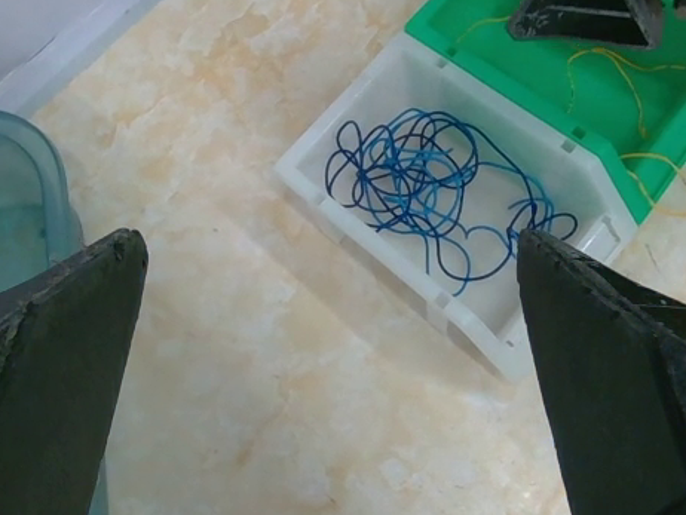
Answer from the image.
Is there more horizontal room between the green plastic bin at (608, 98) and the left edge of the photo than between it and the right edge?
yes
Does a rightward nudge carry the green plastic bin at (608, 98) toward the centre or away from the centre of the image?
away from the centre
